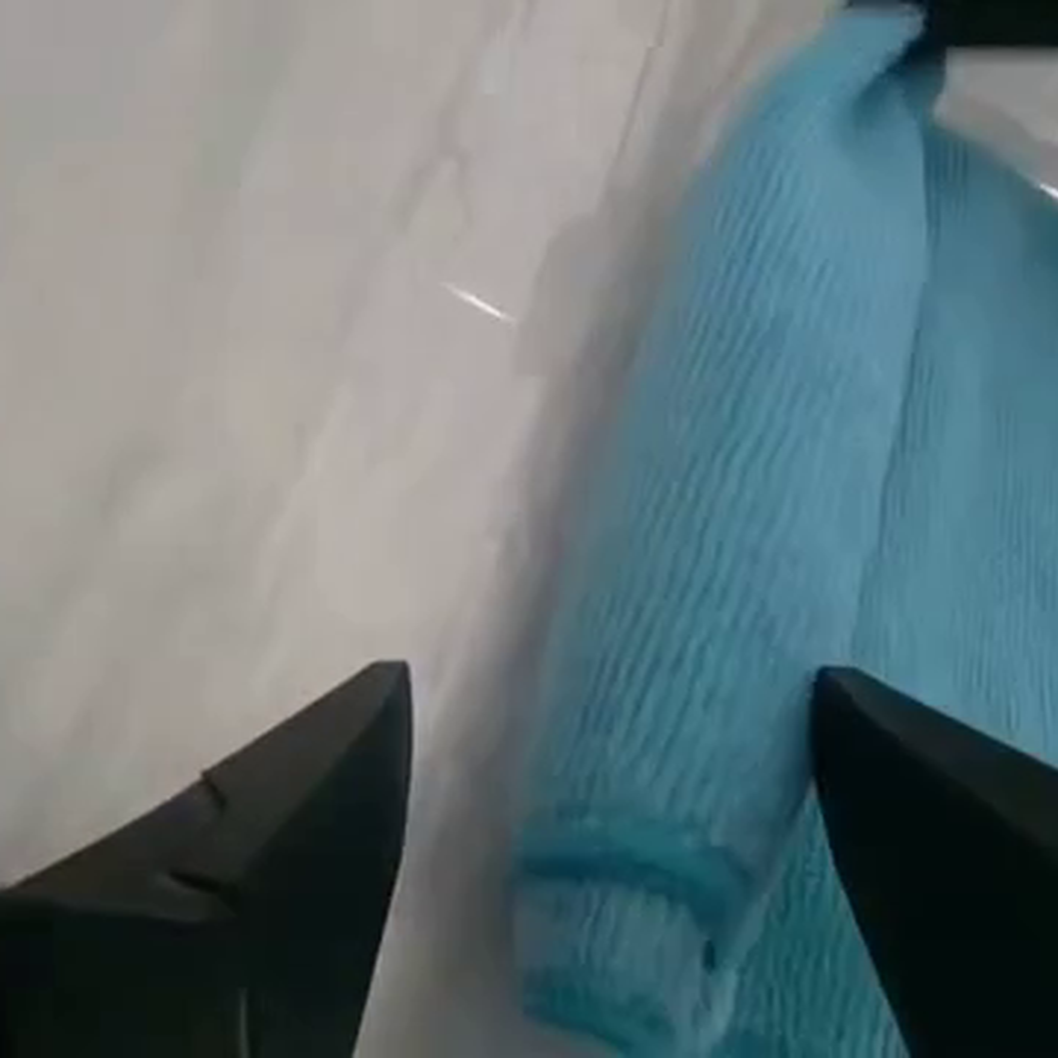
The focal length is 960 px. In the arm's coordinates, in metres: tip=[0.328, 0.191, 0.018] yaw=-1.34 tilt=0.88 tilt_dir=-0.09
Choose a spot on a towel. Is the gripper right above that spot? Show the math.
Towel: at (700, 677)
Spot straight below the gripper: (603, 702)
Gap right in the image ≈ 0.011 m
Gap up in the image ≈ 0.004 m
Image right, in the arm's axes = (cos(yaw), sin(yaw)) = (cos(-1.34), sin(-1.34)) = (0.229, -0.973)
Image up, in the arm's axes = (-sin(yaw), cos(yaw)) = (0.973, 0.229)
Move = gap right * image right + gap up * image up = 0.011 * (0.229, -0.973) + 0.004 * (0.973, 0.229) = (0.006, -0.010) m
Target = tip + move = (0.328, 0.191) + (0.006, -0.010) = (0.334, 0.181) m
Distance to move = sqrt(0.006^2 + (-0.010)^2) = 0.012 m
Lined up (within 0.02 m)? 0.012 < 0.02, so yes
